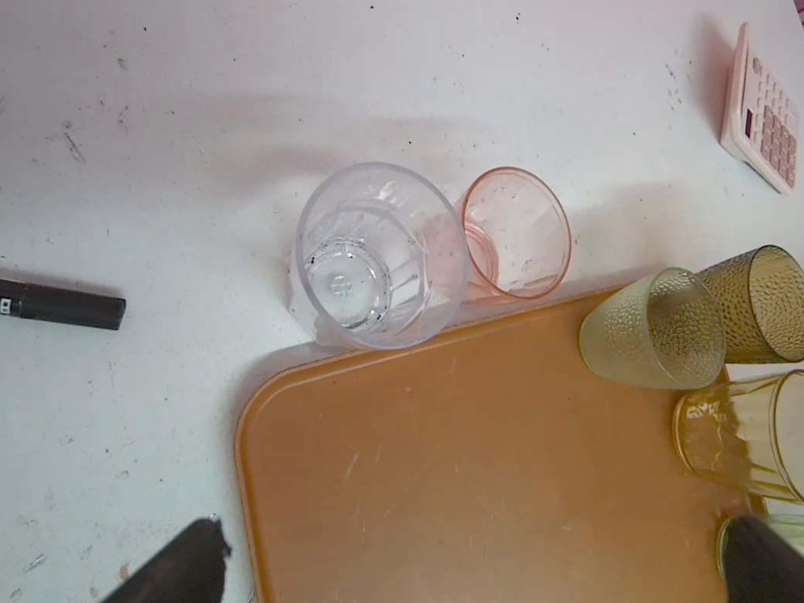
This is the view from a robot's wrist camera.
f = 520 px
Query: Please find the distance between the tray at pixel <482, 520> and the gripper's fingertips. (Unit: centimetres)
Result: 24.8 cm.
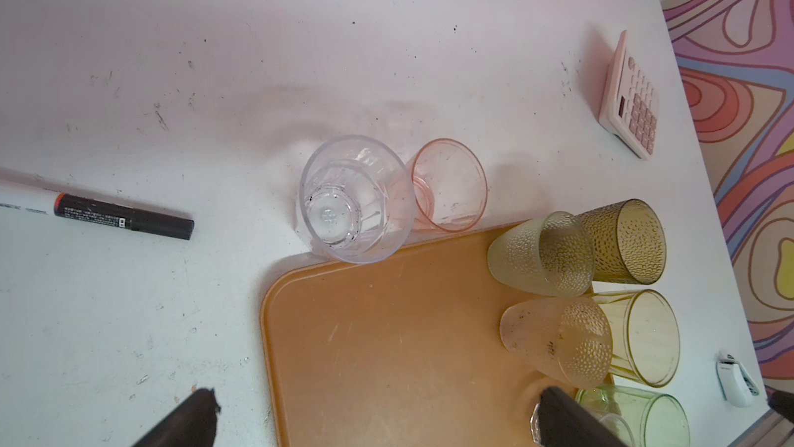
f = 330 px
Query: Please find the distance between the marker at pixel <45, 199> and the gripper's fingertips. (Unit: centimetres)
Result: 26.0 cm.
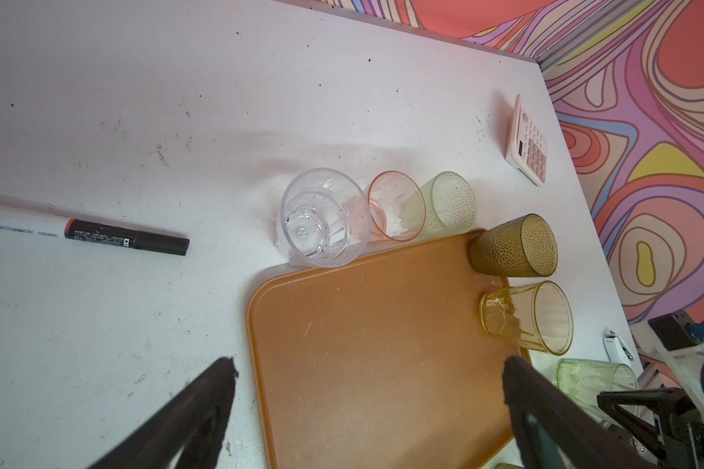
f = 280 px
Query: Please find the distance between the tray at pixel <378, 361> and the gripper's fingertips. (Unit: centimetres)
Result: 25.0 cm.
